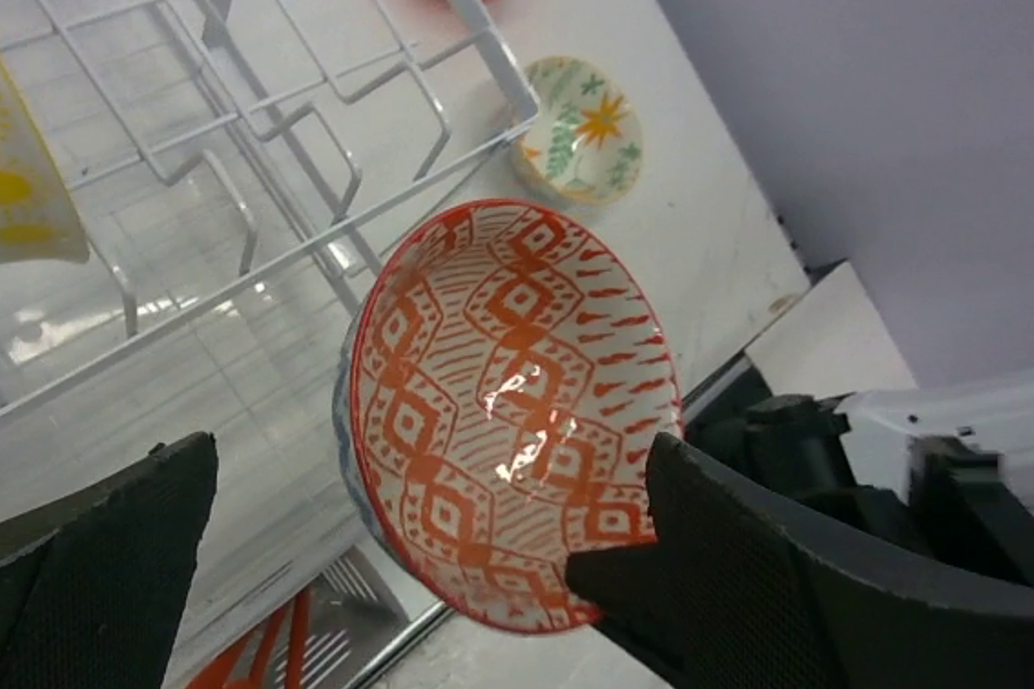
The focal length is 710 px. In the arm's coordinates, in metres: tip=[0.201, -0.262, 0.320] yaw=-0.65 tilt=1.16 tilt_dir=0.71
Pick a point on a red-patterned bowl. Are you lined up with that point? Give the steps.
Red-patterned bowl: pixel (513, 389)
Where the gripper would land if lowered vertically: (383, 493)
Error right in the image: about 0.061 m
Error up in the image: about 0.041 m
Image right, in the arm's axes = (cos(yaw), sin(yaw)) = (cos(-0.65), sin(-0.65)) = (0.796, -0.605)
Image up, in the arm's axes = (-sin(yaw), cos(yaw)) = (0.605, 0.796)
Move = error right * image right + error up * image up = 0.061 * (0.796, -0.605) + 0.041 * (0.605, 0.796) = (0.073, -0.004) m
Goal = tip + move = (0.201, -0.262) + (0.073, -0.004) = (0.274, -0.266) m
Length of the move = sqrt(0.073^2 + (-0.004)^2) = 0.073 m
Lined up (within 0.02 m)? 0.073 >= 0.02, so no
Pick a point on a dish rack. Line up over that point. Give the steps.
Dish rack: pixel (258, 97)
Where the gripper would land if lowered vertically: (383, 493)
Error right in the image: about 0.003 m
Error up in the image: about 0.292 m
Image right, in the arm's axes = (cos(yaw), sin(yaw)) = (cos(-0.65), sin(-0.65)) = (0.796, -0.605)
Image up, in the arm's axes = (-sin(yaw), cos(yaw)) = (0.605, 0.796)
Move = error right * image right + error up * image up = 0.003 * (0.796, -0.605) + 0.292 * (0.605, 0.796) = (0.179, 0.231) m
Goal = tip + move = (0.201, -0.262) + (0.179, 0.231) = (0.380, -0.031) m
Length of the move = sqrt(0.179^2 + 0.231^2) = 0.292 m
Lined up before the move (within 0.02 m)? 0.292 >= 0.02, so no
